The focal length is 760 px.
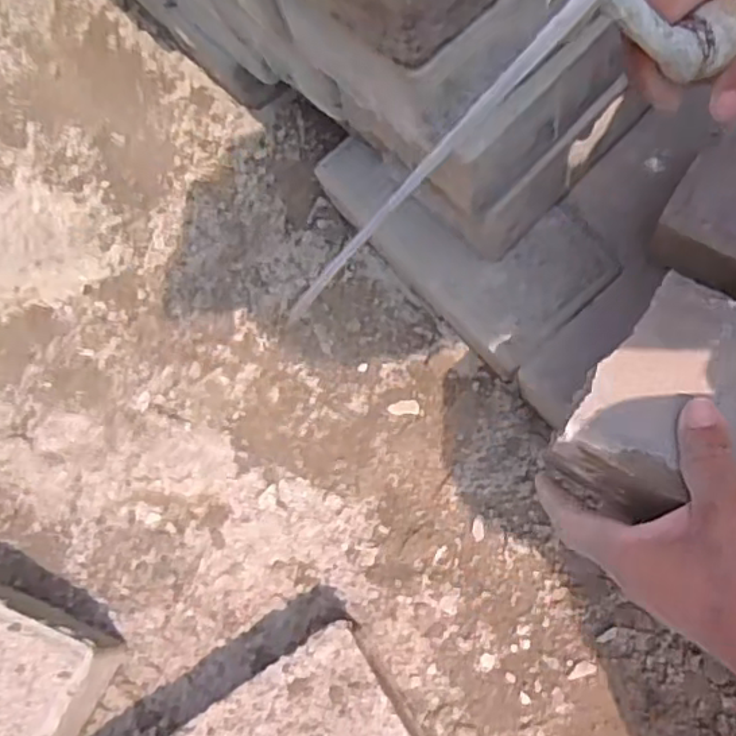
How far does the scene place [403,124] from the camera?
370 mm

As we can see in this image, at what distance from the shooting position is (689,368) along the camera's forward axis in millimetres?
338

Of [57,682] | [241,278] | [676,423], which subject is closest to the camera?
[676,423]

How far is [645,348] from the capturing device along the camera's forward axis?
0.347m

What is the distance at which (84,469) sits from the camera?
57.5cm

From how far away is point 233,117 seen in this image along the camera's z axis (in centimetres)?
63.4

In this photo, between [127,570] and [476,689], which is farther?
[127,570]

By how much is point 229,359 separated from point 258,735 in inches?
10.24

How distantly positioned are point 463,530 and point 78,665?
24.3 cm

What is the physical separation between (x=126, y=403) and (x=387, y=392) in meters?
0.191

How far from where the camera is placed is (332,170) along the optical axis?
1.793 feet

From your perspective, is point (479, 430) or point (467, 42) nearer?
point (467, 42)

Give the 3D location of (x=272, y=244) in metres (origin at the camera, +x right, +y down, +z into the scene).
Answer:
(-0.067, -0.092, 0.590)

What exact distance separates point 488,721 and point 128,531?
281 mm

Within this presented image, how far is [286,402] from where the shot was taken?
0.567 m

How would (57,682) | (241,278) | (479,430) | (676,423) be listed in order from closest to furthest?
(676,423) → (57,682) → (479,430) → (241,278)

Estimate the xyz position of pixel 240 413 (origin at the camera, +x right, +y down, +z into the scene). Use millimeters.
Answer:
(-88, 34, 570)

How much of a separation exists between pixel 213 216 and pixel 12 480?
238 millimetres

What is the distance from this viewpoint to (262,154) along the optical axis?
2.043ft

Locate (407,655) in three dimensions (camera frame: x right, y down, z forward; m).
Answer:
(0.028, 0.189, 0.492)

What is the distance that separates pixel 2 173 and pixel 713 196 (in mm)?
543

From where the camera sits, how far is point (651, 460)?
1.069 feet

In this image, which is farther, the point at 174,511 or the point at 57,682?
the point at 174,511
